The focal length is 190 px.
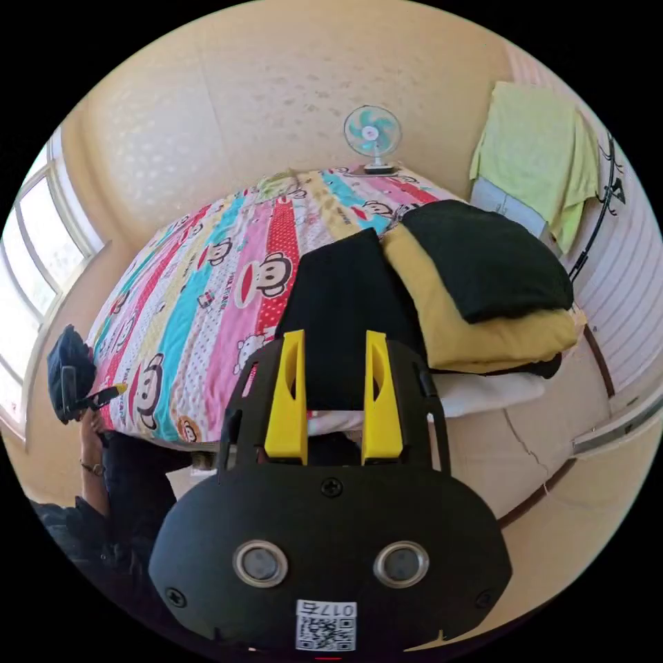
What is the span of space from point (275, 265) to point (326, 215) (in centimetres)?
34.2

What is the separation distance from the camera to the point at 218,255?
670mm

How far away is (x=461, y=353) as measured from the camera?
6.82 inches

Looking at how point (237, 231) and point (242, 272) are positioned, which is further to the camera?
point (237, 231)

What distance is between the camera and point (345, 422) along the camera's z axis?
299mm

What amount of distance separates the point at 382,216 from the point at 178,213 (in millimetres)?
1868

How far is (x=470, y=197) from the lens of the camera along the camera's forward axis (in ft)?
4.190

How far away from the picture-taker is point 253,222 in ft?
2.608

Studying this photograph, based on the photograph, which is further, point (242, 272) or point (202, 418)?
point (242, 272)

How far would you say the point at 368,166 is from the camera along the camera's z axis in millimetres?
1041

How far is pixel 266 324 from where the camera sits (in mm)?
407

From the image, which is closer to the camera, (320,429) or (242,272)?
(320,429)

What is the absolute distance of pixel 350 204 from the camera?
28.39 inches

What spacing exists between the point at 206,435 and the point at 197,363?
16.3 cm

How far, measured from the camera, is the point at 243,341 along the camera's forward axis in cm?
38.7

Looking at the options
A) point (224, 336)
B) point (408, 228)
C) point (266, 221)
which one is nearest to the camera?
point (408, 228)

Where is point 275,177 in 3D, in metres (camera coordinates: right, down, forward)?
(-0.381, -1.128, 1.052)

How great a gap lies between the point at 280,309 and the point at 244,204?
111.1 centimetres

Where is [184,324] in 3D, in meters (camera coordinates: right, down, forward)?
(-0.429, -0.040, 0.472)

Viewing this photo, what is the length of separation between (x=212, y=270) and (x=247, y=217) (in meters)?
0.466

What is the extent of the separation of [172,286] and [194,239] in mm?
436

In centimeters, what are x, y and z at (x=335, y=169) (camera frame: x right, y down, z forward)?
(4.6, -131.0, 117.2)

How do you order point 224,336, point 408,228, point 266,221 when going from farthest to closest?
point 266,221 > point 224,336 > point 408,228
